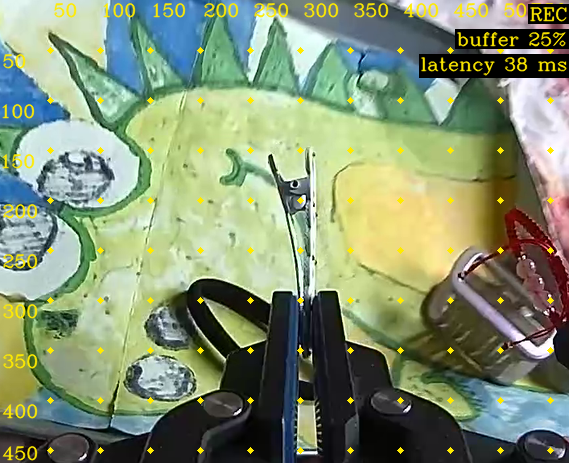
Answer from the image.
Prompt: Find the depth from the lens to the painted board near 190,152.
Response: Close to 8.5in.

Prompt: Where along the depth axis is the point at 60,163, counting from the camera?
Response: Its depth is about 7.5in.

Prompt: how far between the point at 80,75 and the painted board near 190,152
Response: About 2.6in apart.

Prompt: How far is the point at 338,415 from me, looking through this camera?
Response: I'd say 3.2in.

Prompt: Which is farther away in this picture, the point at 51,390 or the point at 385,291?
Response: Looks like the point at 385,291.

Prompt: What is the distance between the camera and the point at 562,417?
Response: Around 7.0in.

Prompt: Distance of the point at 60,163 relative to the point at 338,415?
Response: They're about 6.3in apart.

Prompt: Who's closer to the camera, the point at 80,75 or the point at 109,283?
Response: The nearer one is the point at 109,283.

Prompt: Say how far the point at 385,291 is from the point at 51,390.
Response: Straight line: 5.8in.

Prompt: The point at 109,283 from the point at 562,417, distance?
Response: Somewhere around 7.6in.

